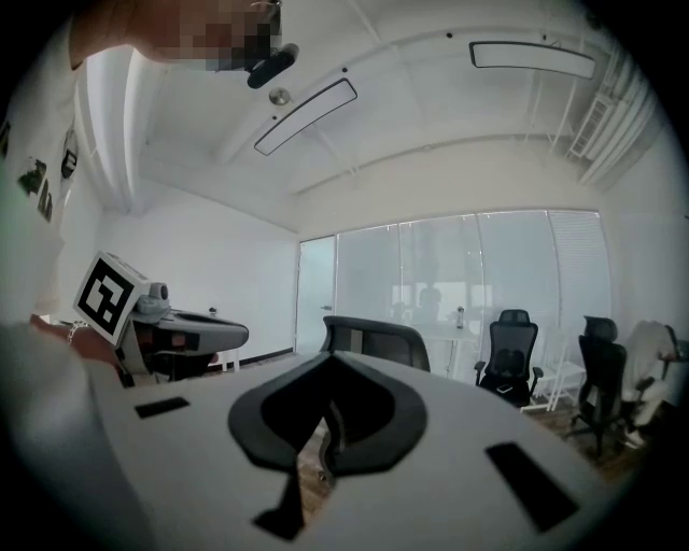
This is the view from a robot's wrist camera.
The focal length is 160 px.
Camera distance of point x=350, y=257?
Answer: 2.80 m
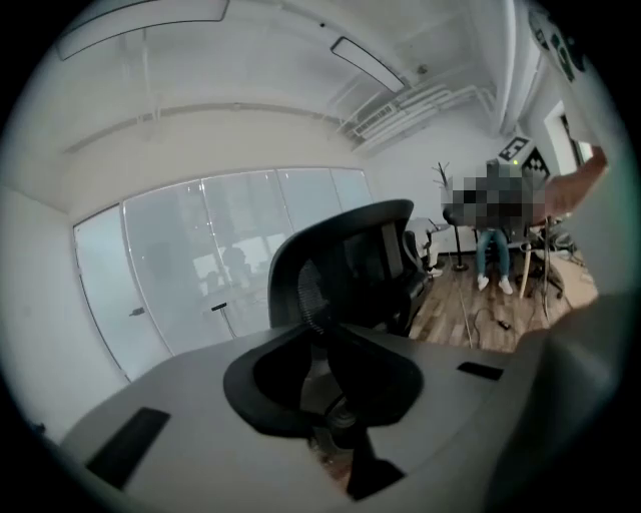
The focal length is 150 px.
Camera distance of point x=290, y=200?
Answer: 2.29 m
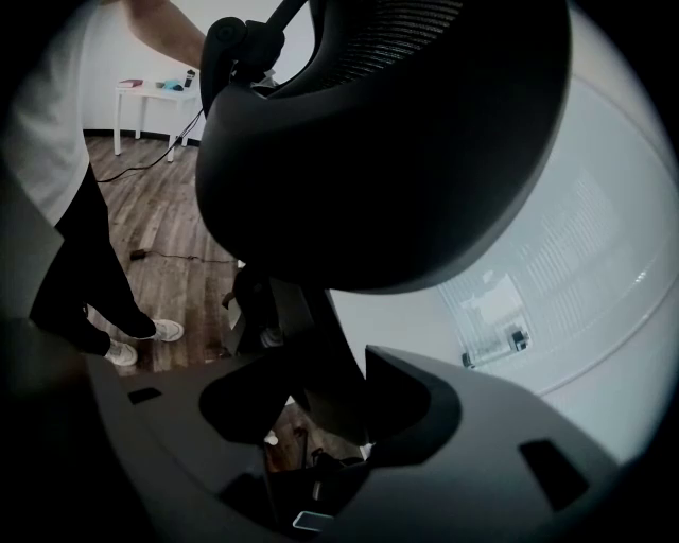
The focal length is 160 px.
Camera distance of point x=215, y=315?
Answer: 0.86 m
